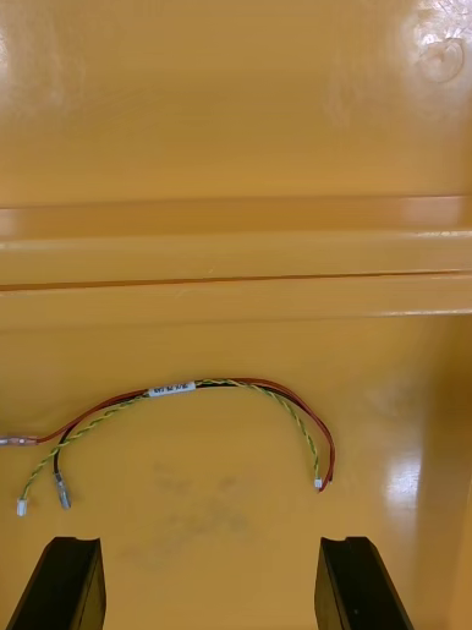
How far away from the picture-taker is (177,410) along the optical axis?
250mm

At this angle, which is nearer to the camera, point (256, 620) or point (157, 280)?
point (157, 280)

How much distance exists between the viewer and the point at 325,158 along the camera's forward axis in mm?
215

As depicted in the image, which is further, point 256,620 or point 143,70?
point 256,620

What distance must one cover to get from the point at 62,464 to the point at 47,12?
21.3 centimetres

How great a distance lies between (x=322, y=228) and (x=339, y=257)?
0.041 ft

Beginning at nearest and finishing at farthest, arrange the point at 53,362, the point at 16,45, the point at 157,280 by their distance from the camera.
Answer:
the point at 157,280 → the point at 16,45 → the point at 53,362

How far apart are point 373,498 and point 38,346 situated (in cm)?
20.2

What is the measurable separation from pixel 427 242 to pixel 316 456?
14.4cm

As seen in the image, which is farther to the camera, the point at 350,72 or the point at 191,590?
the point at 191,590

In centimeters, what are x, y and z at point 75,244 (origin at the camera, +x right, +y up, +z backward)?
(-5.3, 2.3, -15.6)

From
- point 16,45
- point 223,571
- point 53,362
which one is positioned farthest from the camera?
point 223,571

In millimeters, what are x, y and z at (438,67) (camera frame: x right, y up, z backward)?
(85, 104, -207)

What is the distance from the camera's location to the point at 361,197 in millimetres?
221

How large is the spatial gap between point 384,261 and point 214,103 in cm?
10.0

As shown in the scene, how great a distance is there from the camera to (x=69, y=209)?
208mm

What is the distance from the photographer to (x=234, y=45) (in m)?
0.198

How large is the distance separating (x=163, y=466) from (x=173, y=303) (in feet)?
0.426

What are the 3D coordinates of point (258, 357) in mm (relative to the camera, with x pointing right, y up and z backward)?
(11, -22, -244)

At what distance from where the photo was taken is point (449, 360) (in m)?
0.253

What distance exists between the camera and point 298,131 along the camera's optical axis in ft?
0.690

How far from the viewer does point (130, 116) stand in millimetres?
203

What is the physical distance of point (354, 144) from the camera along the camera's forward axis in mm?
214
